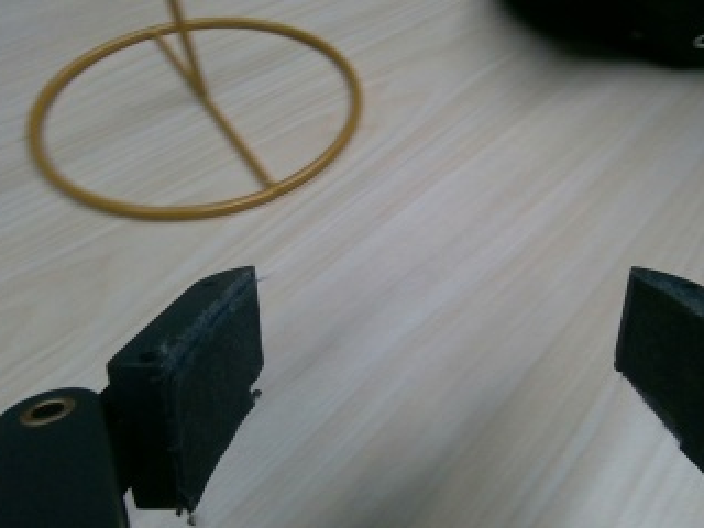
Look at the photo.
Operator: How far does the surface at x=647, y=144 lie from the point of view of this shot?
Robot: 233 mm
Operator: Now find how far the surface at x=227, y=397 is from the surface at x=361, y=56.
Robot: 246 mm
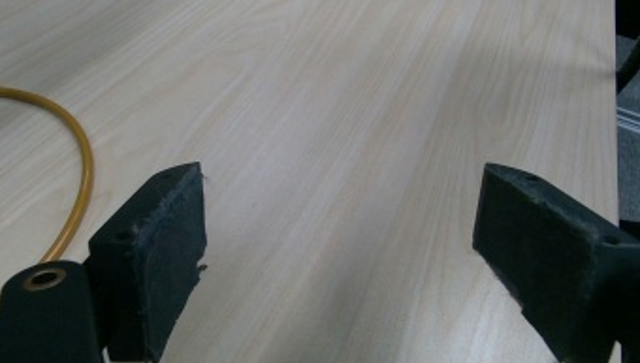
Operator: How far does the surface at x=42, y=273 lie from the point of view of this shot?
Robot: 66 mm
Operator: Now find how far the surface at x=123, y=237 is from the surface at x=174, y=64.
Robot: 218 mm
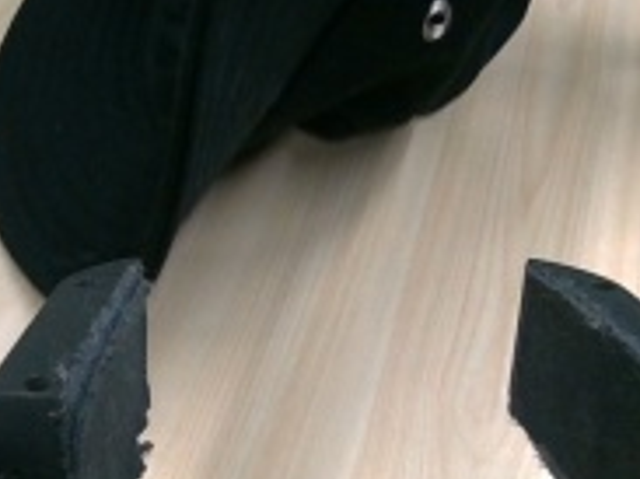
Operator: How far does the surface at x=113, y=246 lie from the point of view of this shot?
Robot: 268 mm
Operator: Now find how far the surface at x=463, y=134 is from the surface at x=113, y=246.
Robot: 163 mm
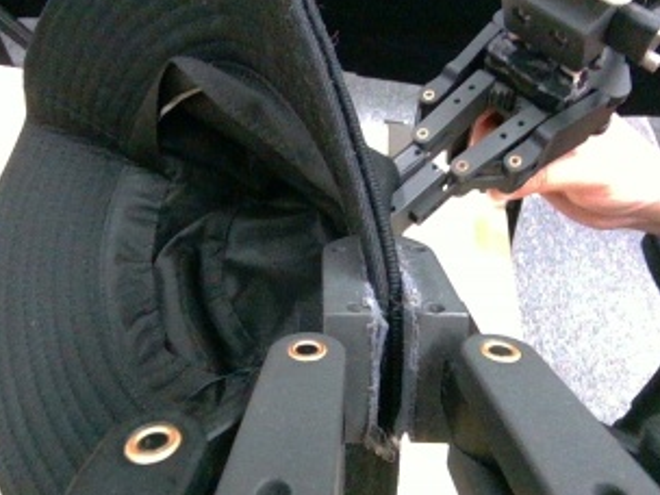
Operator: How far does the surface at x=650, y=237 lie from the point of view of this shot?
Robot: 346 mm
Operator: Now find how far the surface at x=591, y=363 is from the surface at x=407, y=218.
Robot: 1071 mm
